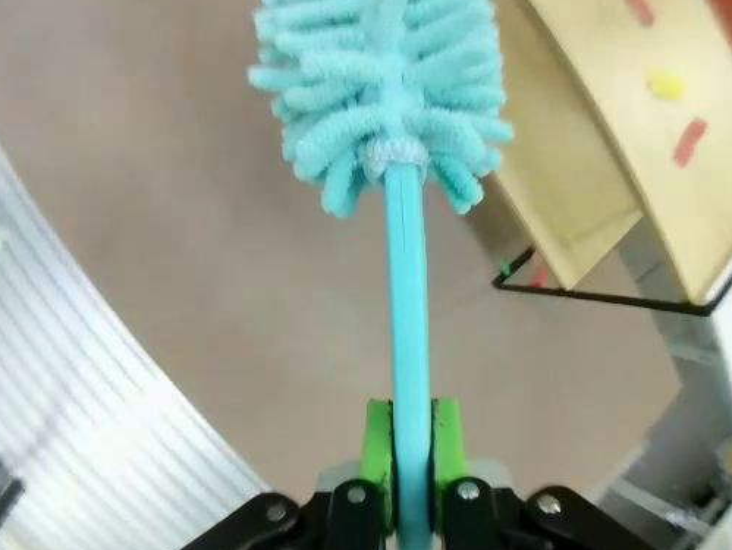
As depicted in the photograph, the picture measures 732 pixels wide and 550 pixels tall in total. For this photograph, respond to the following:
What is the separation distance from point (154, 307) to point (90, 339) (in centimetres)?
18.6

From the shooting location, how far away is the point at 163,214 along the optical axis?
588 millimetres

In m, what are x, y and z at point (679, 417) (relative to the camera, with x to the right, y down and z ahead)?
(1.153, 0.521, 1.688)

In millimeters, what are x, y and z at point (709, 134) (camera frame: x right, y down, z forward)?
(264, -109, 344)

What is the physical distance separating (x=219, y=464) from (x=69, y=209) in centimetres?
42.1

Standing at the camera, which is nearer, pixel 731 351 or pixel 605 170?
pixel 605 170

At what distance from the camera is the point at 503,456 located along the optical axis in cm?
67.4

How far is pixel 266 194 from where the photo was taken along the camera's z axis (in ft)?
1.99

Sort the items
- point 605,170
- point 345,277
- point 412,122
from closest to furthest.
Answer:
1. point 412,122
2. point 605,170
3. point 345,277

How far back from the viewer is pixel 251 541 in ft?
0.28

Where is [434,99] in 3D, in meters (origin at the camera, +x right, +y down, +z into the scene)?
(0.017, -0.044, 0.129)

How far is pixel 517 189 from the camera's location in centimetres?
52.5

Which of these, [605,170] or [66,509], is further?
[66,509]

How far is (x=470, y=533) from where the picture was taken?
0.286 ft

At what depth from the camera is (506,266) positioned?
0.66 meters

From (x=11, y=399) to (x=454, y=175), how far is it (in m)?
0.80

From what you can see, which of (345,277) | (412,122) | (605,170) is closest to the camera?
(412,122)

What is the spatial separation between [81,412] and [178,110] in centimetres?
45.3

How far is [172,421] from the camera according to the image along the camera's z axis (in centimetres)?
72.8

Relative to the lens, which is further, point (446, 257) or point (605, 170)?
point (446, 257)

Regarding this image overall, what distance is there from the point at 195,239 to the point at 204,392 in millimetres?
180

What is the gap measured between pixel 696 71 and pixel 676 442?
181.7 centimetres

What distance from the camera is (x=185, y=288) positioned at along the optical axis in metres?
0.60
